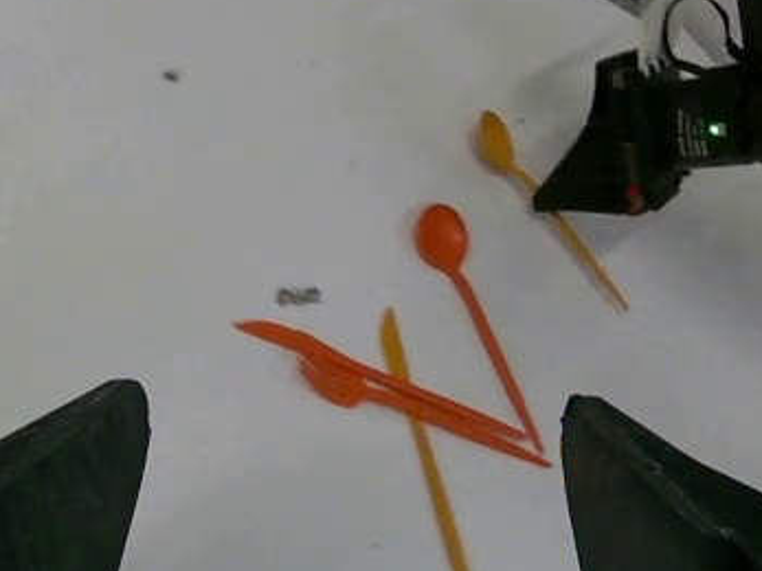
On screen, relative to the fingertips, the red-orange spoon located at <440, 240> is higher.
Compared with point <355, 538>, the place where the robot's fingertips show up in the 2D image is higher.
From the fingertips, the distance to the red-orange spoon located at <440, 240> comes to 42.7 cm.
